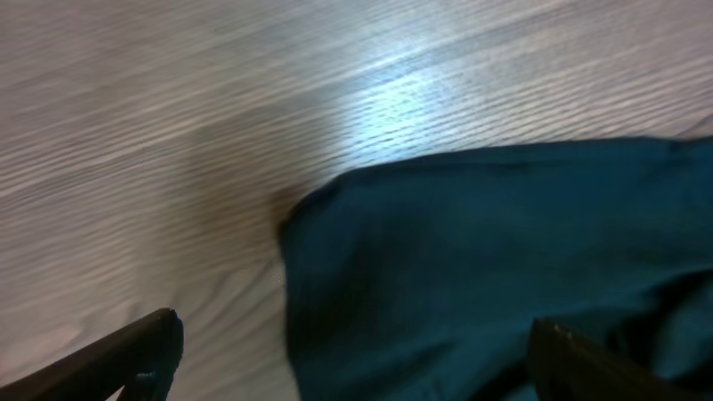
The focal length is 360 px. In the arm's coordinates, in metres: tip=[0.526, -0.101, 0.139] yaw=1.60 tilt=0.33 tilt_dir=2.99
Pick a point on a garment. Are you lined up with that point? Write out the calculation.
Garment: pixel (449, 245)
Spot straight below the gripper: (343, 226)
Error right in the picture ≈ 0.071 m
Error up in the picture ≈ -0.013 m
Picture right, in the arm's axes = (cos(yaw), sin(yaw)) = (cos(1.60), sin(1.60)) = (-0.029, 1.000)
Picture up, in the arm's axes = (-sin(yaw), cos(yaw)) = (-1.000, -0.029)
Move = error right × picture right + error up × picture up = 0.071 × (-0.029, 1.000) + (-0.013) × (-1.000, -0.029) = (0.011, 0.071) m
Goal = tip + move = (0.526, -0.101) + (0.011, 0.071) = (0.537, -0.030) m
Distance to move = √(0.011² + 0.071²) = 0.072 m
Lined up (within 0.02 m)? 0.072 ≥ 0.02, so no
